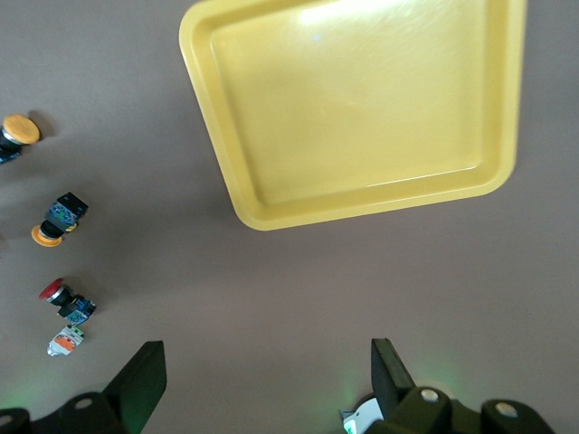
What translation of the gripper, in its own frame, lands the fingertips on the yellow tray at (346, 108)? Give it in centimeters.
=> Go 7.7 cm to the right, 15.8 cm up and 25.8 cm forward.
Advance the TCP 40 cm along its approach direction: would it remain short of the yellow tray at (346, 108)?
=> No
